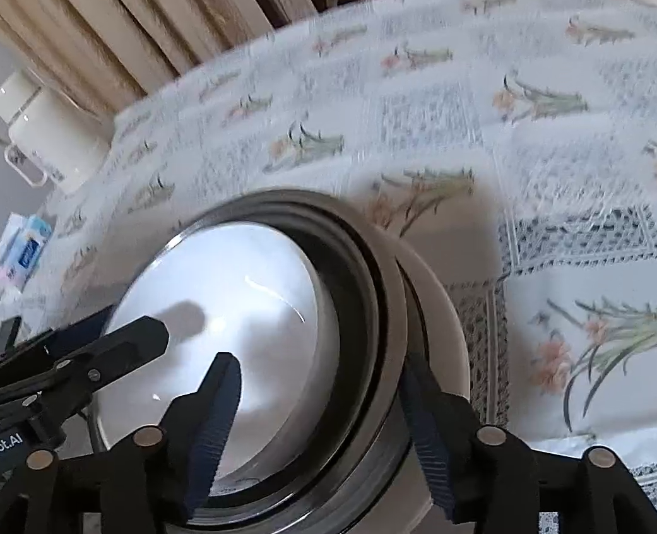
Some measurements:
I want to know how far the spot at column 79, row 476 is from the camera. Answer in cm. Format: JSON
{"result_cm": 6.3}
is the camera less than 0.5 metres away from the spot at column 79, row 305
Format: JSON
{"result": true}
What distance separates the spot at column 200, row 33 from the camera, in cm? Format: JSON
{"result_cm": 74.3}
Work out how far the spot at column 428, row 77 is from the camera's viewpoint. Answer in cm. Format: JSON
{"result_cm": 32.1}
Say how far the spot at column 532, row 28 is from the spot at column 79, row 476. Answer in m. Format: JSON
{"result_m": 0.462}
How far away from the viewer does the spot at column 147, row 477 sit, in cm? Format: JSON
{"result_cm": 6.3}
